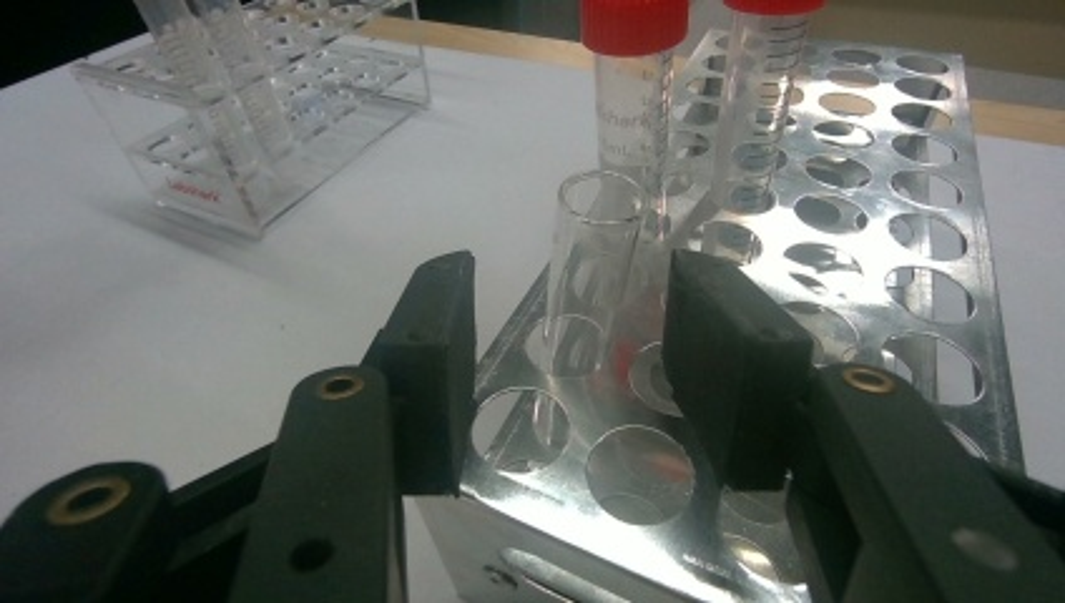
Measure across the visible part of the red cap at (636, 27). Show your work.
True size ≈ 2.0 cm
Endpoints: (581, 27), (686, 27)
Size in the image = 686 - 581 = 105 px
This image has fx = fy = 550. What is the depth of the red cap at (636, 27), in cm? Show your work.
Distance from the camera = focal length × true size / size in the image = 550 × 2.0 / 105 = 10.5 cm
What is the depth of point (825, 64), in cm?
21.9
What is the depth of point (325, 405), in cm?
6.7
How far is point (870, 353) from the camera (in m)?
0.102
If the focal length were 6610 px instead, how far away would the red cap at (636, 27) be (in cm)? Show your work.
Distance from the camera = focal length × true size / size in the image = 6610 × 2.0 / 105 = 125.9 cm
